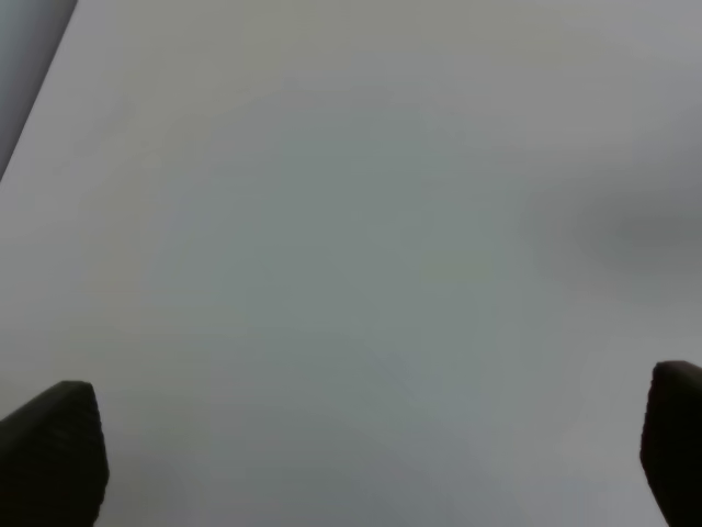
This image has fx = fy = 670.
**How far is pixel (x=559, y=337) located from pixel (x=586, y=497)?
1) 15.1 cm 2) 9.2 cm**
2) 9.2 cm

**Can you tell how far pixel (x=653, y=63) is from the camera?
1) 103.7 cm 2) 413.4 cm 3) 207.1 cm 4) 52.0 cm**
4) 52.0 cm

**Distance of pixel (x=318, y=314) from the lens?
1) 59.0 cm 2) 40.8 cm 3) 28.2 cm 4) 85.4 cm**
2) 40.8 cm

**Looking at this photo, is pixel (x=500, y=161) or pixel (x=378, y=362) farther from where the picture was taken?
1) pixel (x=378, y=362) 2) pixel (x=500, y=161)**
2) pixel (x=500, y=161)

